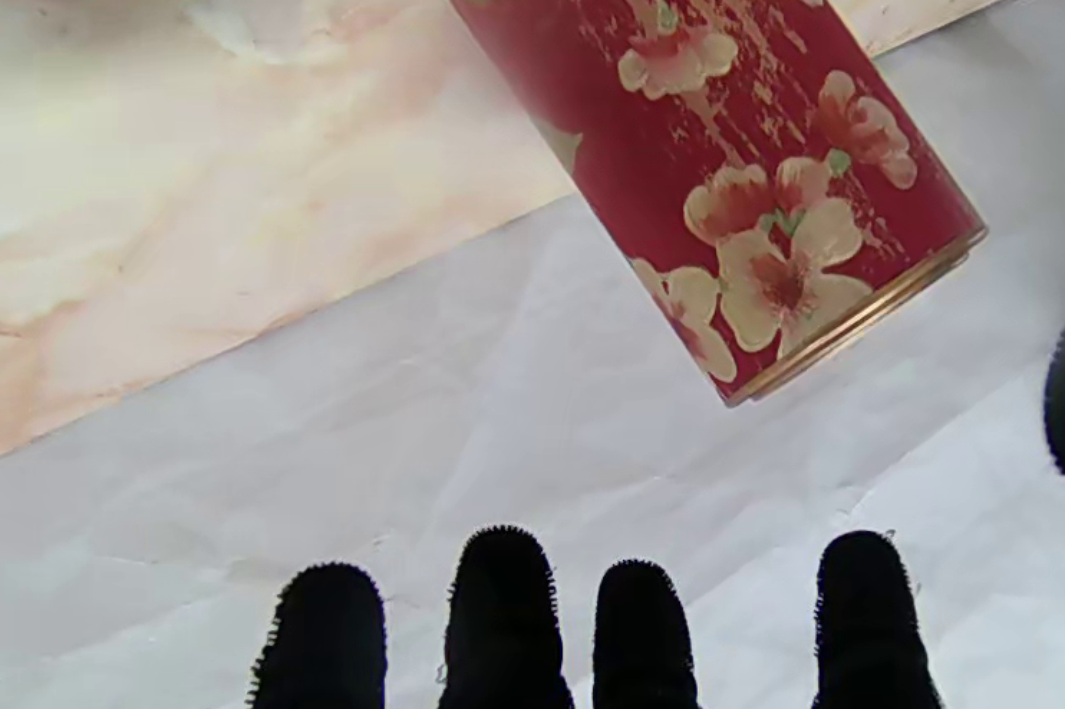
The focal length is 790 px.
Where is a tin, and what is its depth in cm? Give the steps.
Pixel: (739, 175)
Edges: (581, 194), (839, 17)
Apparent size = sqrt((839 - 581)^2 + (194 - 17)^2) = 313 px
Actual size: about 8.6 cm
Depth = focal length * actual size / apparent size = 790 * 8.6 / 313 = 21.7 cm
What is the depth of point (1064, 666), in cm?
48.3
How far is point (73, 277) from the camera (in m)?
0.271
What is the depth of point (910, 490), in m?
0.479
